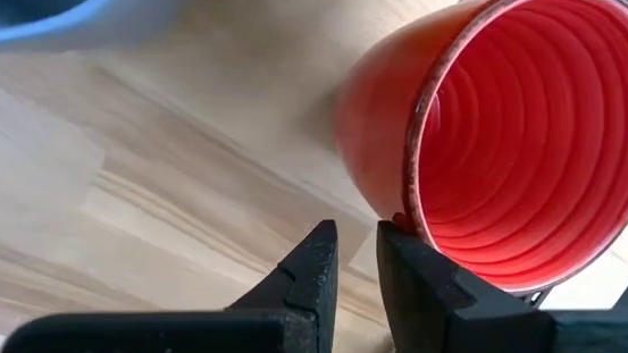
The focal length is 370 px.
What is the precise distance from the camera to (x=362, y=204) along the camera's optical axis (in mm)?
257

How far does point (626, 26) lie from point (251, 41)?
0.163m

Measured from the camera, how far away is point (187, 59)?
206 mm

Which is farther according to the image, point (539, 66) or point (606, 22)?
point (539, 66)

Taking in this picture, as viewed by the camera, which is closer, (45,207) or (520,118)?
(520,118)

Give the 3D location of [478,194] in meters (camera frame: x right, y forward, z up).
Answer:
(0.072, 0.157, -0.008)

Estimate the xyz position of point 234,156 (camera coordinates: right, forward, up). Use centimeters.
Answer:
(-4.9, 22.8, 1.3)

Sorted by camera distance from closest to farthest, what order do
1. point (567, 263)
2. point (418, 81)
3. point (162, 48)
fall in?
point (418, 81)
point (567, 263)
point (162, 48)

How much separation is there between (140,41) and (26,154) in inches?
3.40

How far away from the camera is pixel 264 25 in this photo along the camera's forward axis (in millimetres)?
197

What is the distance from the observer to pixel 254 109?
22.1 cm

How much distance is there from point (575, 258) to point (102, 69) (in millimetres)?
233

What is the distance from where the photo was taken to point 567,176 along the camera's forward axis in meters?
0.133

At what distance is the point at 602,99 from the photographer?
12.0 cm

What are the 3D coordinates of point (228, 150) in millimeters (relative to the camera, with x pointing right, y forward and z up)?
(-52, 226, 16)

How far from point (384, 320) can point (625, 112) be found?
0.730 ft

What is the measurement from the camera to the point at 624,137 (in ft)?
0.390

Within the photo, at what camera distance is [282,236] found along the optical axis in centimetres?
24.9

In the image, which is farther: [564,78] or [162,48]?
[162,48]

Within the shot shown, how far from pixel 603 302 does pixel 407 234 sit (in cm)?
37.1

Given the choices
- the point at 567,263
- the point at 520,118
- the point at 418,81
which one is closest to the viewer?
the point at 418,81

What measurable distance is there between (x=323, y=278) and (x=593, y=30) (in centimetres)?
11.0

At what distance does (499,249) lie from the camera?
133 mm
